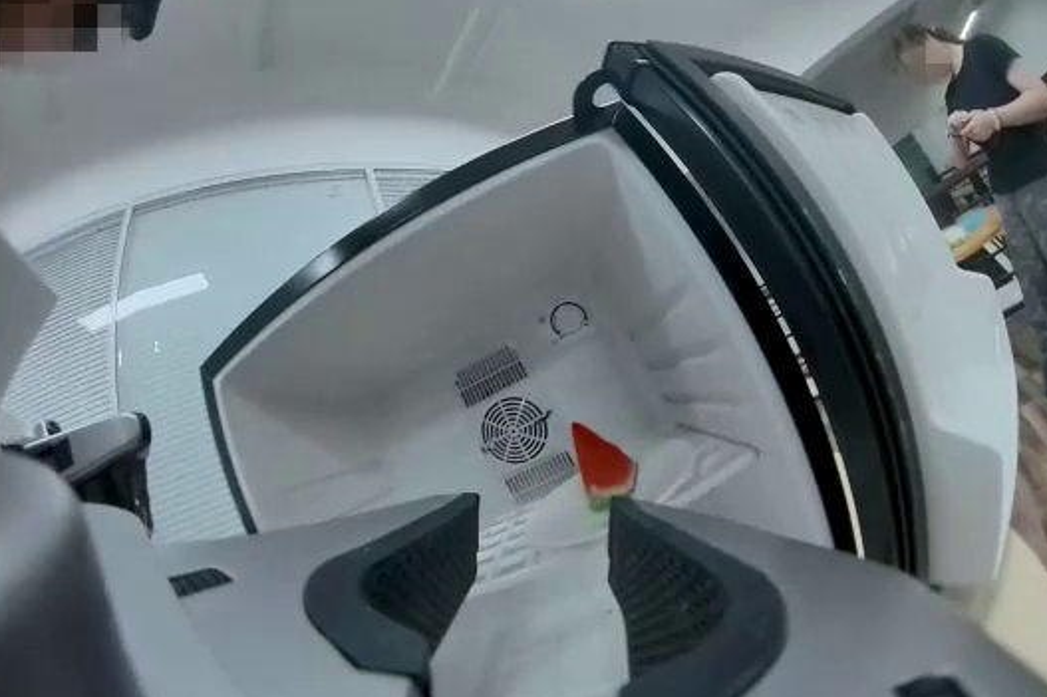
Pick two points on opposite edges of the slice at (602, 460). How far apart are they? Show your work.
Physical size ≈ 4.0 cm
Edges: (576, 468), (626, 454)
Size in the image = √((626 − 576)² + (468 − 454)²) = 52 px
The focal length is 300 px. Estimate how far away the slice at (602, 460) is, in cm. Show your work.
Depth = focal length × physical size / size in the image = 300 × 4.0 / 52 = 23.1 cm
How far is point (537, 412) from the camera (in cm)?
35.5
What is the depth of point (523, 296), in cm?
34.7
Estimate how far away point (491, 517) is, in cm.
35.0
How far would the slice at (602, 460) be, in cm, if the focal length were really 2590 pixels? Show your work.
Depth = focal length × physical size / size in the image = 2590 × 4.0 / 52 = 199.2 cm
